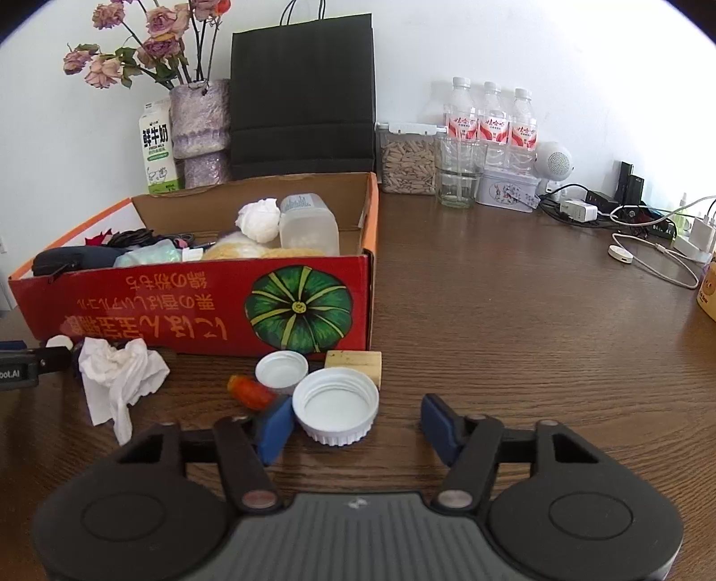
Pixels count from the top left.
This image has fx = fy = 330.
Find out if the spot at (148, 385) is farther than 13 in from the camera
Nope.
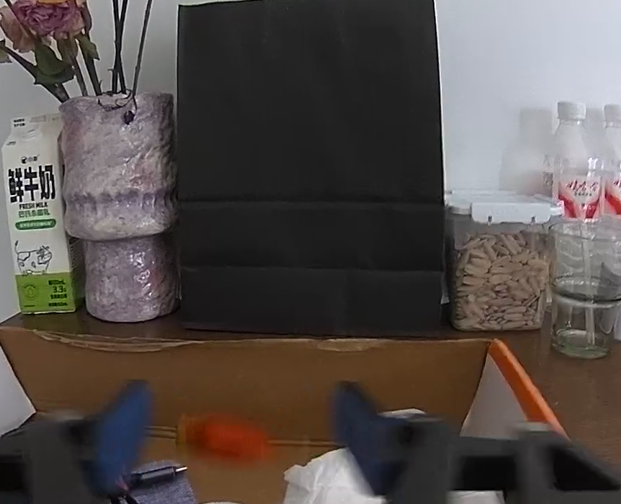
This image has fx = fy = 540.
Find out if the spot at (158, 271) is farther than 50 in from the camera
Nope.
